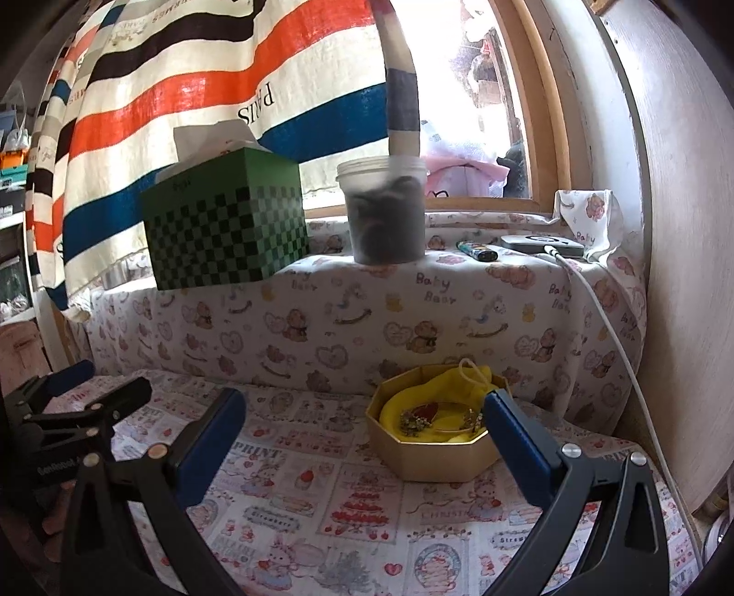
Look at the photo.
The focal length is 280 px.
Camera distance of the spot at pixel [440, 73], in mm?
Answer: Roughly 340 millimeters from the viewpoint.
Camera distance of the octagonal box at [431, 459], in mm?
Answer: Roughly 172 millimeters from the viewpoint.
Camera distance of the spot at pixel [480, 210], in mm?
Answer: Roughly 361 millimeters from the viewpoint.
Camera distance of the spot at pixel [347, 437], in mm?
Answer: Roughly 247 millimeters from the viewpoint.
